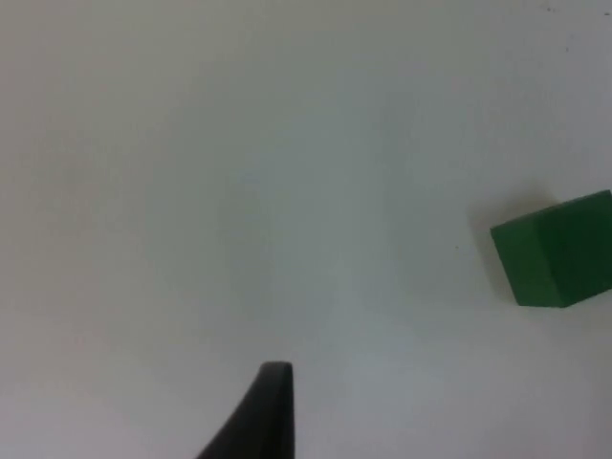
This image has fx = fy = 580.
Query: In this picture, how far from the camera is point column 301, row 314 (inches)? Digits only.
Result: 13.0
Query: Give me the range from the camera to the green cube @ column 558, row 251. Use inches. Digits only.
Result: 12.2
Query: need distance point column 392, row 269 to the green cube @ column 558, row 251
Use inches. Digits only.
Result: 3.5
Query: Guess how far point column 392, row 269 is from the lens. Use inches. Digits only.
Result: 13.5
